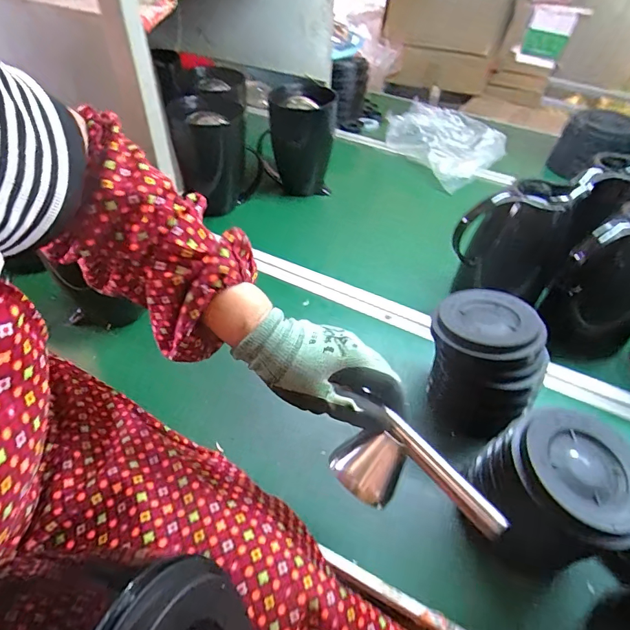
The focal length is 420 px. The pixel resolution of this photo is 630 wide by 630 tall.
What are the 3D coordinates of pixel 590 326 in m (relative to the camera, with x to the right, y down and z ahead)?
(0.426, 0.018, 0.651)

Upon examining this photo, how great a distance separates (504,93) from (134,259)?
69.02 inches

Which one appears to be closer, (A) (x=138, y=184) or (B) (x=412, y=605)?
(A) (x=138, y=184)

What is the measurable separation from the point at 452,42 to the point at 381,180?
835 millimetres

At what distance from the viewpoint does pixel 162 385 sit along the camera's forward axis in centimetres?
57.1

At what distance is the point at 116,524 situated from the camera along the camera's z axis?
1.033ft

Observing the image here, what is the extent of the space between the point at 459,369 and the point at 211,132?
546 mm

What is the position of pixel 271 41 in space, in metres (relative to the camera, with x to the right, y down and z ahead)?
(-0.121, -0.757, 1.162)

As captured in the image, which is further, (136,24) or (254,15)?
(254,15)

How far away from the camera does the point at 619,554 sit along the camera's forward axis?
40.7 cm

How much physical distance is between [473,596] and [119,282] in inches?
17.37

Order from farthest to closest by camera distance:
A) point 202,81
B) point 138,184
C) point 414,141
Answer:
point 414,141 → point 202,81 → point 138,184

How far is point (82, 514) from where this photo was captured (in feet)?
1.041

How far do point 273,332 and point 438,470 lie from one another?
0.167 m

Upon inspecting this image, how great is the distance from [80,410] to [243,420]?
199mm

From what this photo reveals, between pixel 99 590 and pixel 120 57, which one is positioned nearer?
pixel 99 590

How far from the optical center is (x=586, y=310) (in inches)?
25.30

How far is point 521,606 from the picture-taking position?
1.304ft

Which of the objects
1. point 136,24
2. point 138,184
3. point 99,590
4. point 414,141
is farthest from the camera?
point 414,141

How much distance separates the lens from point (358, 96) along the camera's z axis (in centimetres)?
107.9

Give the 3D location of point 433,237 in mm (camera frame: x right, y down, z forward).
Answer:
(252, -166, 893)

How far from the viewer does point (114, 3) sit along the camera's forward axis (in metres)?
0.514

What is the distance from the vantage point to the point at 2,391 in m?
0.218
